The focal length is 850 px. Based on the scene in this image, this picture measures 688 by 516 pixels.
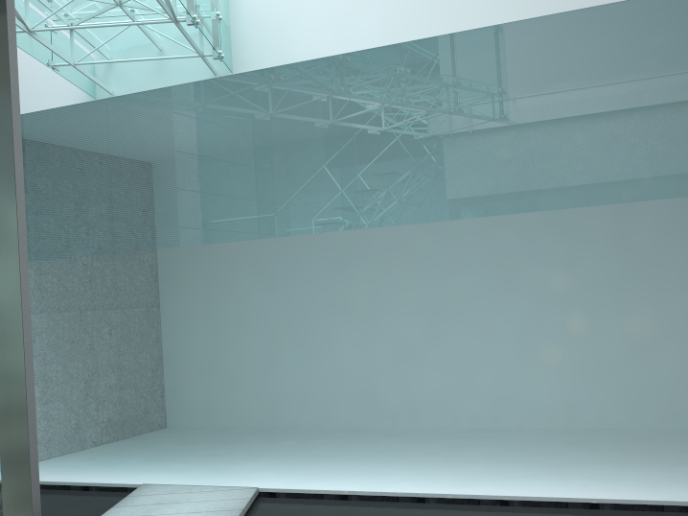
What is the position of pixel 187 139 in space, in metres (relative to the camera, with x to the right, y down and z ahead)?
(-1.03, -0.78, 5.68)

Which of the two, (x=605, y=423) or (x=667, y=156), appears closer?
(x=667, y=156)

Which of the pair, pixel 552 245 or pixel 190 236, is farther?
pixel 552 245

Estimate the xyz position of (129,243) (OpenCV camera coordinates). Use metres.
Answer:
(-1.46, -0.10, 5.86)

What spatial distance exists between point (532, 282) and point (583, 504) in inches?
107

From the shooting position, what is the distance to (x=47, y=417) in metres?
7.12

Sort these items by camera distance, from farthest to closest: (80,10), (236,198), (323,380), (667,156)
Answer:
1. (323,380)
2. (236,198)
3. (80,10)
4. (667,156)

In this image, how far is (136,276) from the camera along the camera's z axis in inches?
326

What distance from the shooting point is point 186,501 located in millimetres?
5160

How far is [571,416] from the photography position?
681 cm

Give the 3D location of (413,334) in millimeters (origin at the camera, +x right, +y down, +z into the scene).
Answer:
(609, 667, 7406)

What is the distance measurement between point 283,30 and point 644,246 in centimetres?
329

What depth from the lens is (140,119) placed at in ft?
19.2

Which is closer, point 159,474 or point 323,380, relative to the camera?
point 159,474

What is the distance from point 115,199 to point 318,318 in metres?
2.50

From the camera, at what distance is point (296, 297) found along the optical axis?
7.91 metres

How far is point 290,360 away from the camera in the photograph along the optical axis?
7924 millimetres

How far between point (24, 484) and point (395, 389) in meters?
5.53

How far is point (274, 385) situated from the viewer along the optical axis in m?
7.99

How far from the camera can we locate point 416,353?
24.2ft

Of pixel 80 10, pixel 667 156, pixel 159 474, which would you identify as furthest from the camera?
pixel 159 474

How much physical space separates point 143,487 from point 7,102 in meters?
4.01

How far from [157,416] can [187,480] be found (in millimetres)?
2690
